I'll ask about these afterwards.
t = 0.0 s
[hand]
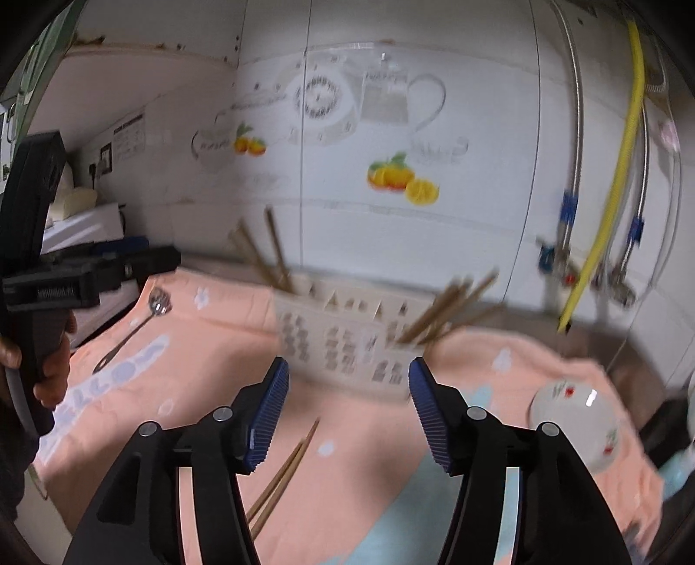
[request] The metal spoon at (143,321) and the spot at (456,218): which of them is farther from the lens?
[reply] The metal spoon at (143,321) lies farther out.
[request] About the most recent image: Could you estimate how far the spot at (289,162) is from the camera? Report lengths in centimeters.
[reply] About 35.7 cm from the camera.
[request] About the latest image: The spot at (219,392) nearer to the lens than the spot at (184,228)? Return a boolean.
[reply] true
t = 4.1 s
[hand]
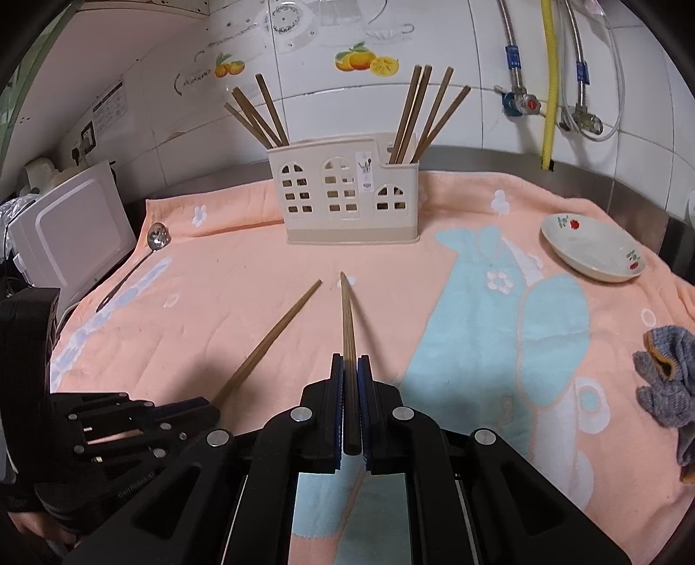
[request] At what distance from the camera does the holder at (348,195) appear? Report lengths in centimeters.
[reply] Estimated at 31.8 cm.
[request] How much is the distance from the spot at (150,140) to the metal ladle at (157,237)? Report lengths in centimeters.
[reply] Roughly 23.7 cm in a straight line.
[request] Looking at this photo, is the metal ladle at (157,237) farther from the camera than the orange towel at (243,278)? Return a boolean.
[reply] true
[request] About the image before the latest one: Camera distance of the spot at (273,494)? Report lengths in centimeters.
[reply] About 22.0 cm from the camera.
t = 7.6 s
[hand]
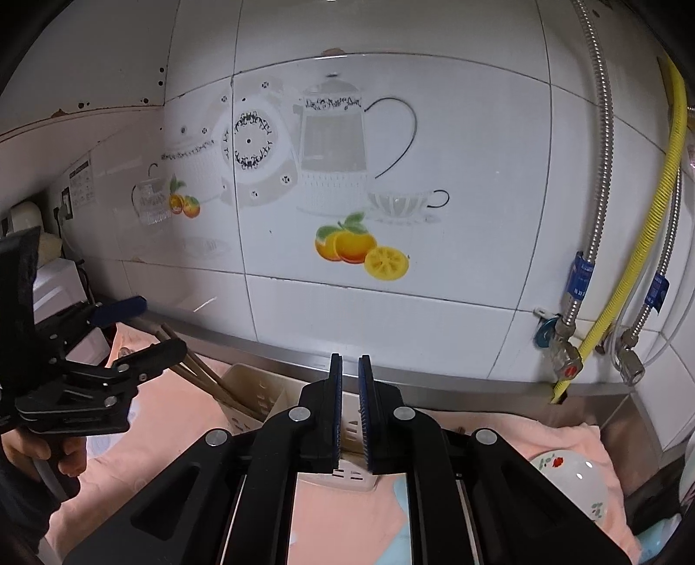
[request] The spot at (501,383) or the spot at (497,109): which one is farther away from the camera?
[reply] Farther: the spot at (501,383)
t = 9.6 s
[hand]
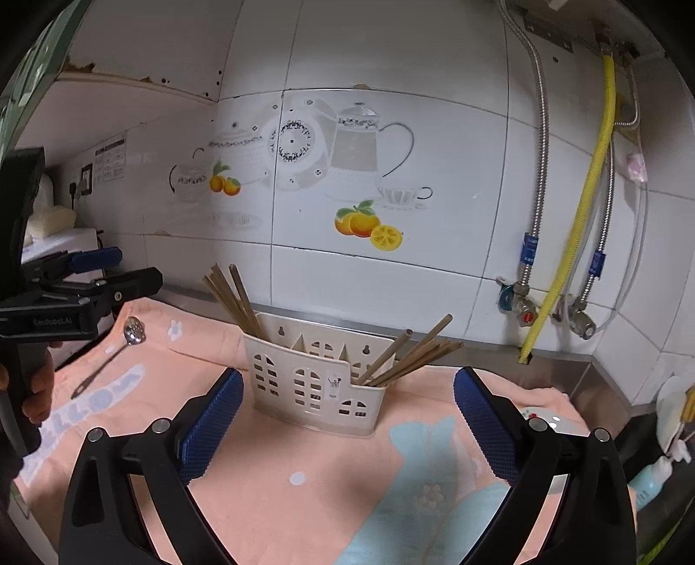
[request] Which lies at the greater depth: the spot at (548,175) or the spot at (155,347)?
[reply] My answer is the spot at (155,347).
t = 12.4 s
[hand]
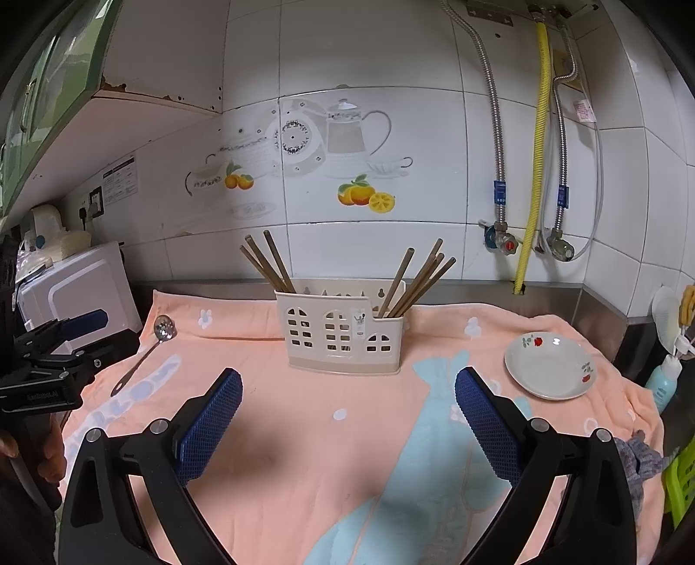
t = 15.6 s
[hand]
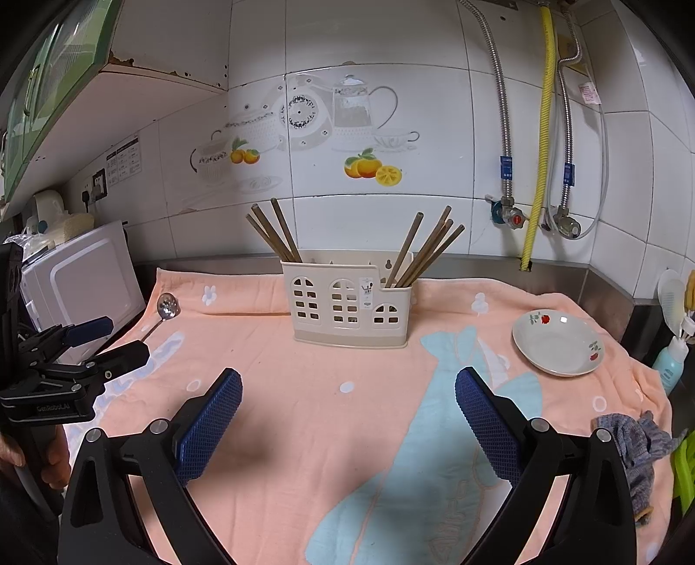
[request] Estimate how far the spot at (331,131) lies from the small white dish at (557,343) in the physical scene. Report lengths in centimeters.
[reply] Around 54.8 cm, point to point.
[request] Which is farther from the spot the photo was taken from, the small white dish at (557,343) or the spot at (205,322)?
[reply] It's the spot at (205,322).
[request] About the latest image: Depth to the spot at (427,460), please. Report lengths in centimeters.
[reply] Close to 23.9 cm.
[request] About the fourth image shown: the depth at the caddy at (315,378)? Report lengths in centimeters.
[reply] That's 31.2 cm.
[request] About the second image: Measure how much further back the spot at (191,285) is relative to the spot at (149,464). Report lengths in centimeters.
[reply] 24.1 cm.
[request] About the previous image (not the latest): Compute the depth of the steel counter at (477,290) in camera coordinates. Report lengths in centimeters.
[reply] I'd say 45.9 cm.
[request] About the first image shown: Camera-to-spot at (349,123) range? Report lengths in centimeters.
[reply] Close to 30.8 cm.
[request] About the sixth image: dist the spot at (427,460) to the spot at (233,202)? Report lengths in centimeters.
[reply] Approximately 54.2 cm.
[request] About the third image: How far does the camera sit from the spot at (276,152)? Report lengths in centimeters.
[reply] I'd say 24.0 cm.
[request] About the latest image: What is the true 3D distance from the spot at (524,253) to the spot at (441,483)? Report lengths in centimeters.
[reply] It's about 42.8 cm.
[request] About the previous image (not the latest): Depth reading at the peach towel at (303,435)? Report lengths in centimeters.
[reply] The peach towel at (303,435) sits about 31.5 cm away.
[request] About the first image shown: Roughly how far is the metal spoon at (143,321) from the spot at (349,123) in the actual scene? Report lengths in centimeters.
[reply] Approximately 54.8 cm.
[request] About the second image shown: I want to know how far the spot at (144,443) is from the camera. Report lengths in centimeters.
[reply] Approximately 9.7 cm.
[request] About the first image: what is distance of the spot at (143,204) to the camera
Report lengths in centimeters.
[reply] Estimated at 47.7 cm.
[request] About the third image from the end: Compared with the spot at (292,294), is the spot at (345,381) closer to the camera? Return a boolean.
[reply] true
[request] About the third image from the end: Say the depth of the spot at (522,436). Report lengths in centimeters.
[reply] Approximately 6.2 cm.
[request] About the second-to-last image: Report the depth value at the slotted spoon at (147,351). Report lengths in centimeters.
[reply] It's roughly 47.4 cm from the lens.
